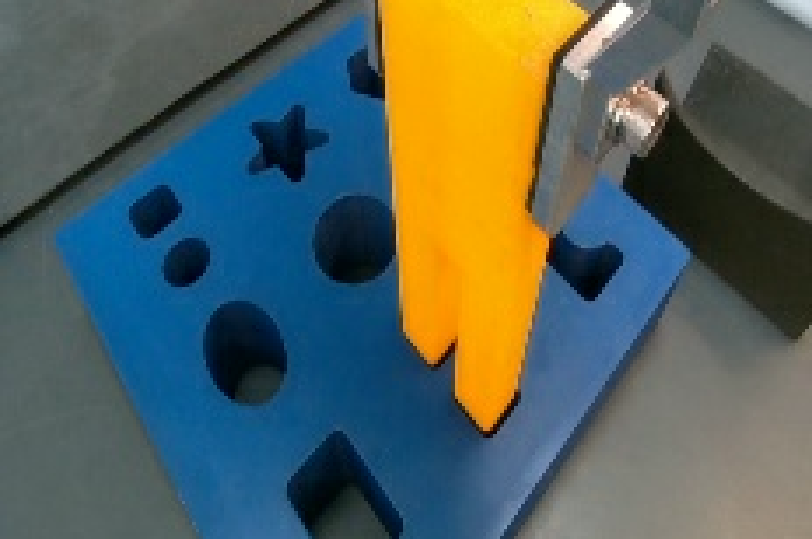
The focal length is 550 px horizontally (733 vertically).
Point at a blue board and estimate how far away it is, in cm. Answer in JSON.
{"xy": [253, 257], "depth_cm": 26.5}
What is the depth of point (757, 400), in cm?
28.6
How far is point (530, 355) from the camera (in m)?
0.243
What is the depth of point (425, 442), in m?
0.224
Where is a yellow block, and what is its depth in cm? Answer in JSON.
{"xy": [470, 40], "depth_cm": 12.1}
